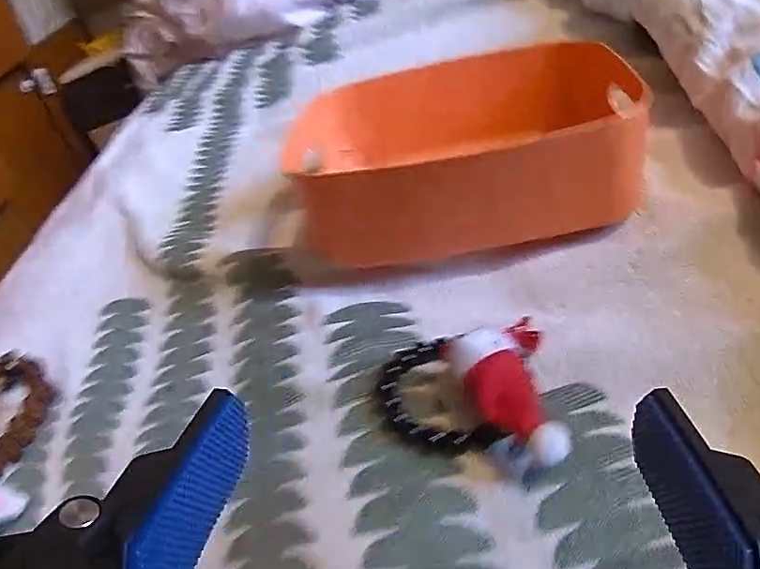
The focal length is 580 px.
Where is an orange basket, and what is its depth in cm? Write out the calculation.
Pixel: (502, 148)
Edges: (296, 186), (648, 121)
Span in pixels = sqrt((648 - 296)^2 + (186 - 121)^2) = 358 px
Actual span: about 17.7 cm
Distance from the camera = focal length * actual span / span in pixels = 580 * 17.7 / 358 = 28.7 cm
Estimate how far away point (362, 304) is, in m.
0.313
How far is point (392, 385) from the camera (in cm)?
24.4
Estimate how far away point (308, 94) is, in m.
0.609
